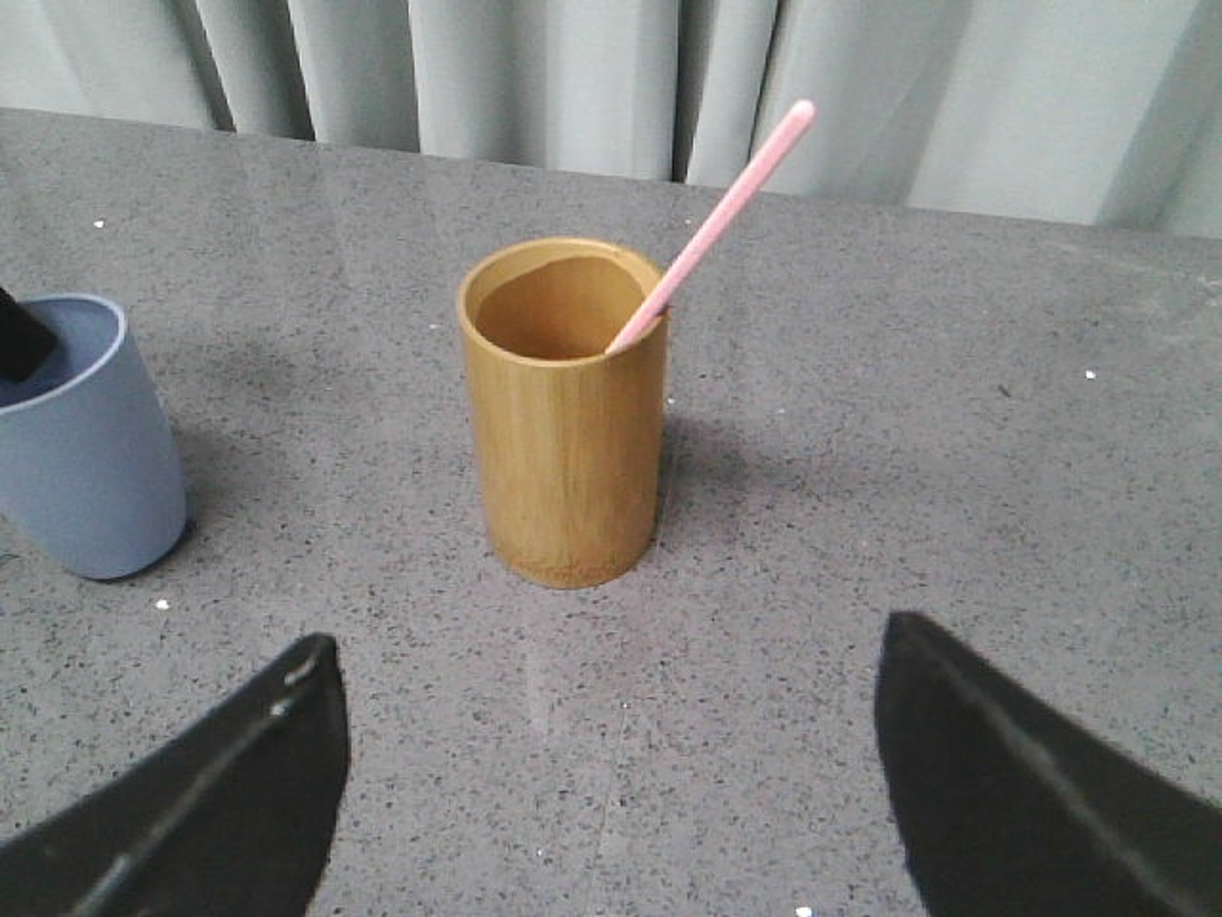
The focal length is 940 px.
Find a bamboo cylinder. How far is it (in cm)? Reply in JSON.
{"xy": [566, 419], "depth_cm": 33.7}
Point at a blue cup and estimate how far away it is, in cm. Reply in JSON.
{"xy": [90, 472], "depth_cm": 35.4}
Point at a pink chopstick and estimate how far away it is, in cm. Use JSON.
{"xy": [795, 123], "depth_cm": 28.0}
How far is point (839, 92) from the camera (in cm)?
62.2
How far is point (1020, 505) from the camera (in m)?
0.454
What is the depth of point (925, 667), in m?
0.100
